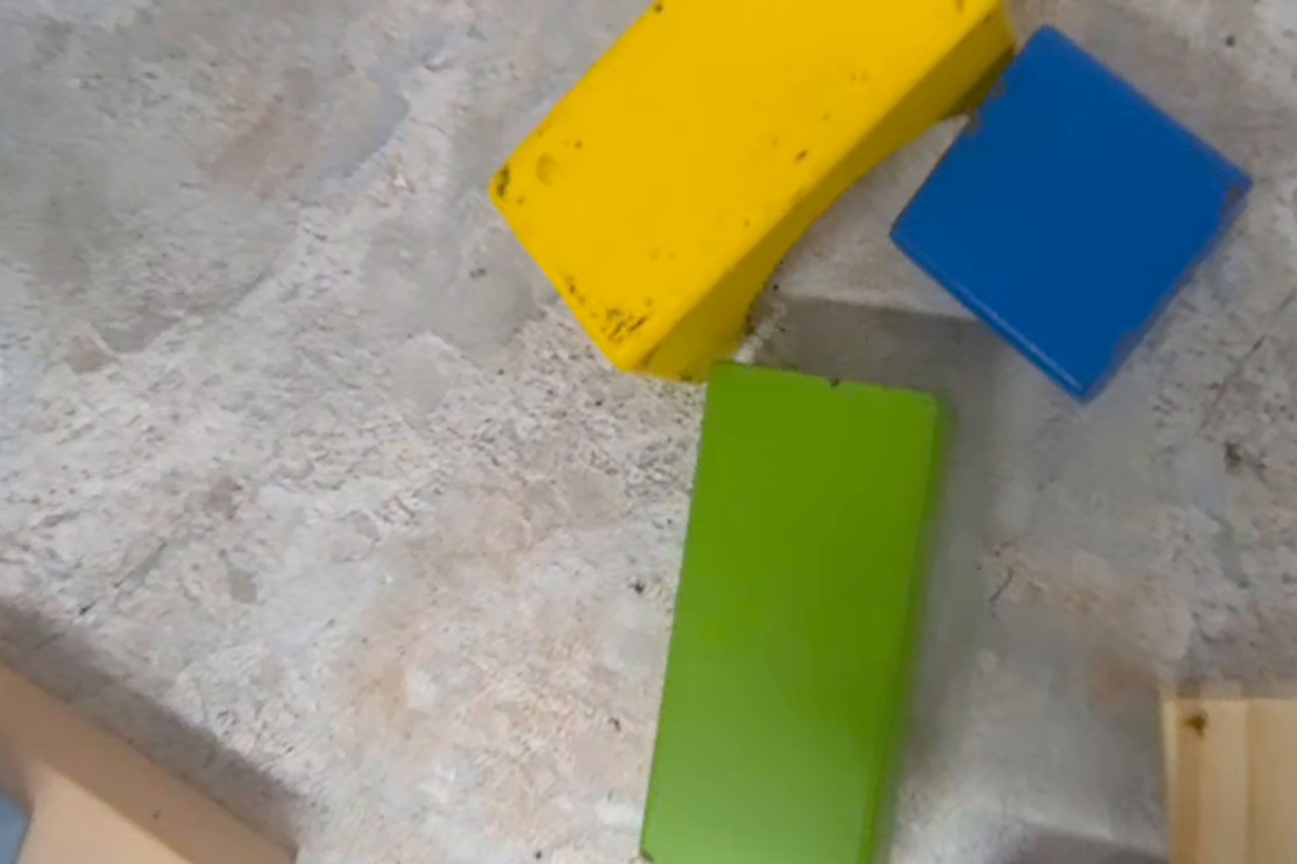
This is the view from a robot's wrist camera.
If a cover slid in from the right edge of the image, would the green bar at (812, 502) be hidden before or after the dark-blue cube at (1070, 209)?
After
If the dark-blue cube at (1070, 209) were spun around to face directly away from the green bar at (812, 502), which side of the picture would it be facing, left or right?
Right
